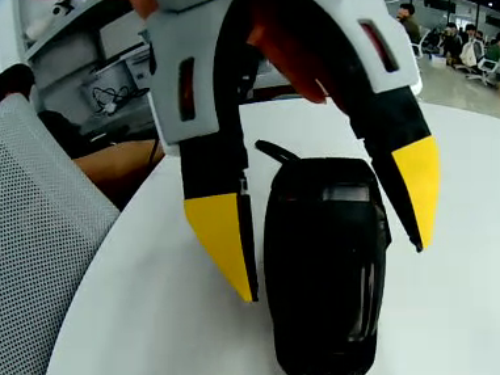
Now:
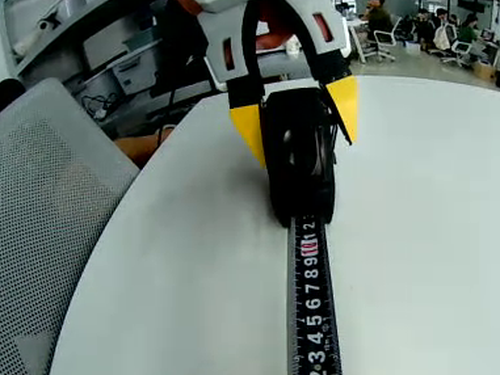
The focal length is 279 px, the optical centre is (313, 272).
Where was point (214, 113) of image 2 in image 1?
hidden
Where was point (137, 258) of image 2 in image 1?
[99, 369]
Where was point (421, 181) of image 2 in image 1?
[480, 298]
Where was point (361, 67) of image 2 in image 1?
hidden
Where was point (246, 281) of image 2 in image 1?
out of view
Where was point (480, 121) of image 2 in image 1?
out of view
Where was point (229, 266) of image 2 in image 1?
out of view
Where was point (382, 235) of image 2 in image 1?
out of view
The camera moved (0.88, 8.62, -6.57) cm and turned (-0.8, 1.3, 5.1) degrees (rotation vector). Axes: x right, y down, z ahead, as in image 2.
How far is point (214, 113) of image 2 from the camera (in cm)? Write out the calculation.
Match in image 1: hidden, so can't triangulate
Estimated depth ≈ 38.1 cm
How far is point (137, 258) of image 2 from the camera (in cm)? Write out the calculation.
Match in image 1: (99, 369)
Lens distortion: too large to triangulate
Estimated depth ≈ 20.0 cm
